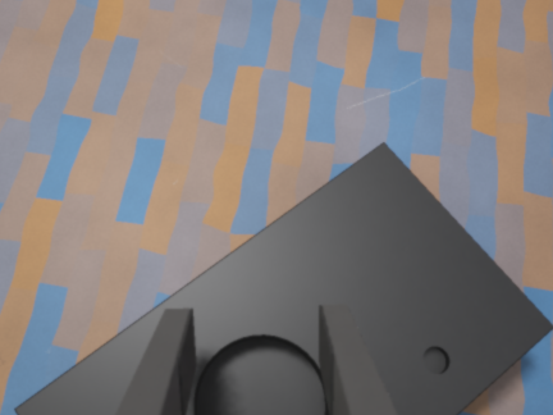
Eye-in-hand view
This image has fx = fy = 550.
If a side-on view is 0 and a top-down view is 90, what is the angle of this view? 70 degrees.
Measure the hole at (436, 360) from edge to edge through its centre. 8mm.
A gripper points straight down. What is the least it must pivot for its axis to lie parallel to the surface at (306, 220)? 90 degrees.
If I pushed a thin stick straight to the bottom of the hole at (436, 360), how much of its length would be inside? 3mm.
